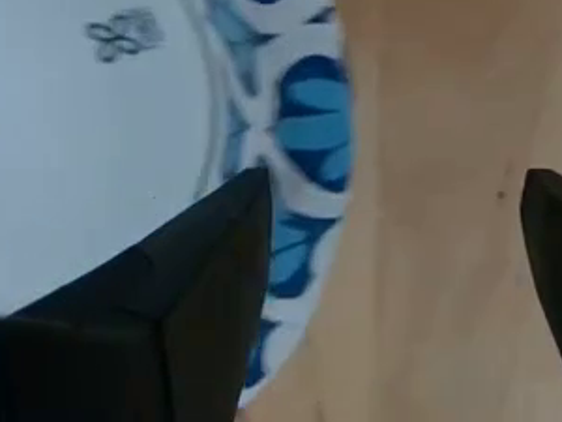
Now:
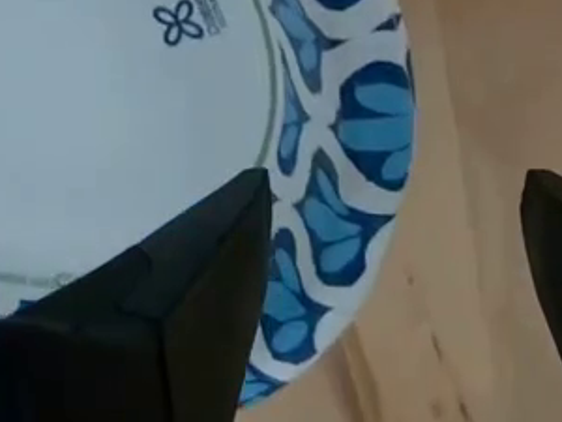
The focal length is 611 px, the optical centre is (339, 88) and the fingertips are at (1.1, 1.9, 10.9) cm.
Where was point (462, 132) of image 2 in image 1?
[383, 211]
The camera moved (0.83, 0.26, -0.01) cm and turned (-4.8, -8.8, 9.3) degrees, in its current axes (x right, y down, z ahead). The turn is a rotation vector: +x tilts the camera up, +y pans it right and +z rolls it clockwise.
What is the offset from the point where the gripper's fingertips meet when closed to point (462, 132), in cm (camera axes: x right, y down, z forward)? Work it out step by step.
Same point in image 1: (383, 211)
Lens distortion: small
Without the rotation = (383, 211) rotated by (4.8, 8.8, -9.3) degrees = (493, 145)
Shift in x = 493 − 462 = 31 px
Pixels from centre = 493 − 339 = 154 px
Depth = (focal length × move right − pixels from centre × move ahead) / shift = (611 × 0.83 − 154 × (-0.01)) / 31 = (507.13 − (-1.54)) / 31 = 508.67 / 31 = 16.4 cm
Right of the camera = (x − centre x) × depth / focal length = (462 − 339) × 16.4 / 611 = 3.3 cm
Down from the camera = (y − centre y) × depth / focal length = (132 − 88) × 16.4 / 611 = 1.2 cm
Offset = (right, down, depth) − fingertips = (3.3, 1.2, 16.4) − (1.1, 1.9, 10.9) = (2.2, -0.7, 5.5) cm
Between the fingers? no
